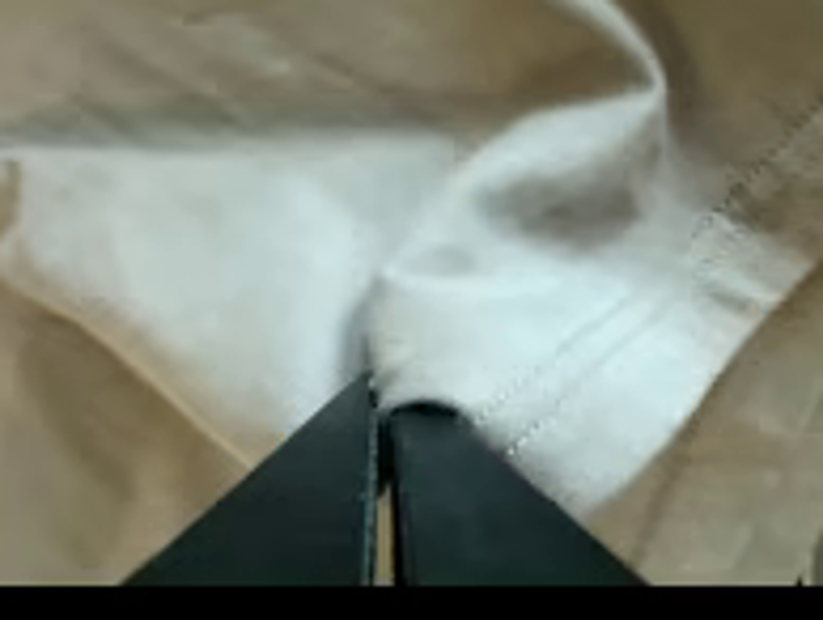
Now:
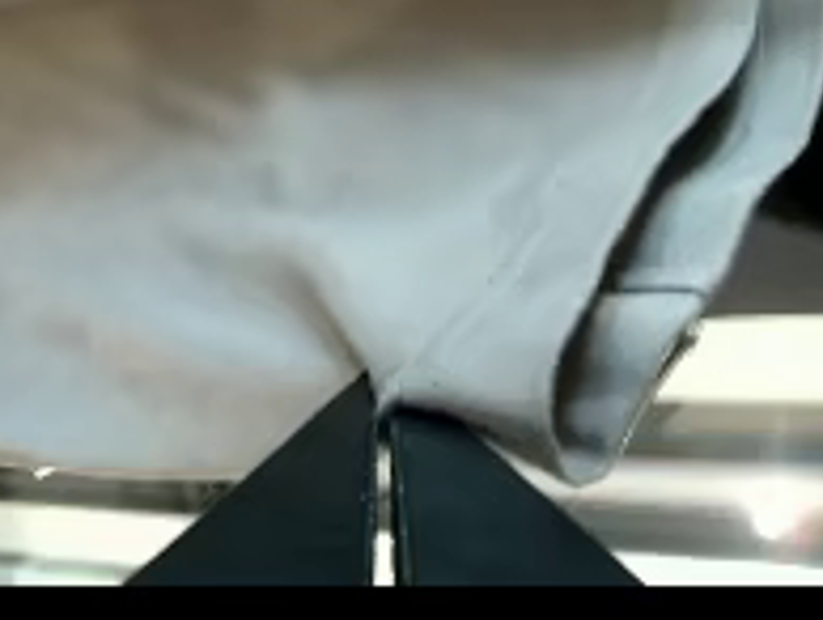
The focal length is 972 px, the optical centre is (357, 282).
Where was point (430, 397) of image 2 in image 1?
moved
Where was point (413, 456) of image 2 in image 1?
on the gripper
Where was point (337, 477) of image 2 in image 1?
on the gripper
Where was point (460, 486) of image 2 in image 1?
on the gripper
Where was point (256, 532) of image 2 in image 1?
on the gripper
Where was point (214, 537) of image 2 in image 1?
on the gripper
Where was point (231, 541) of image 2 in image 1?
on the gripper
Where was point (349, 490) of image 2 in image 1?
on the gripper
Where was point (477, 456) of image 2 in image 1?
on the gripper
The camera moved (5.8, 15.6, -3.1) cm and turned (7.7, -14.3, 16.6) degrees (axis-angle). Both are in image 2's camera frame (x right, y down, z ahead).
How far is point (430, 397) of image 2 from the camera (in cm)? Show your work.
Same point in image 1: it moved, so can't triangulate
Estimated depth ≈ 14.3 cm
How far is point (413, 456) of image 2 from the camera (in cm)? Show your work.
Same point in image 1: it moves with the camera, so can't triangulate
Estimated depth ≈ 13.0 cm
